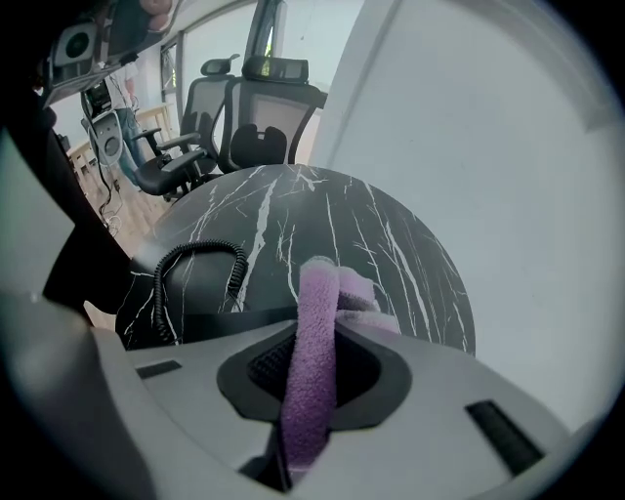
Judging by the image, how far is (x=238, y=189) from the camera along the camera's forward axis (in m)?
0.303

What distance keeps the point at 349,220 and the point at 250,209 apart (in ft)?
0.716

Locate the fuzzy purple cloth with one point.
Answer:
[317,283]

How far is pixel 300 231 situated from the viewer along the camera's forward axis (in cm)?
27.8

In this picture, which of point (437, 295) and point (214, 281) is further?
point (437, 295)

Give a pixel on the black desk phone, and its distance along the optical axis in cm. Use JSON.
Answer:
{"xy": [234, 324], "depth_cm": 12.7}

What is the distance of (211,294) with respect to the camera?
0.176m

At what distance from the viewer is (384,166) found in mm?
580

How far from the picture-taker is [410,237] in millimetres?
366

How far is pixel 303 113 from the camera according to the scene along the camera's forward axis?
2.004ft

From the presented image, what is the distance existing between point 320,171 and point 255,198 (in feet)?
0.822

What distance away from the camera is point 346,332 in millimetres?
80

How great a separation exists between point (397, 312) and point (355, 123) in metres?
0.731

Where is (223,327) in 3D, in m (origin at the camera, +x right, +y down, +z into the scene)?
(-0.095, 0.081, 0.127)

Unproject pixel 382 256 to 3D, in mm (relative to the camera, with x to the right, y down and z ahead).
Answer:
(143, 16, 297)

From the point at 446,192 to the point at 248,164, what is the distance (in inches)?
40.66

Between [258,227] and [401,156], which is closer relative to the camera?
[258,227]

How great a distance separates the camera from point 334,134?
58.1 cm

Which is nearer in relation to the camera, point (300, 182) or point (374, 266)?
point (374, 266)
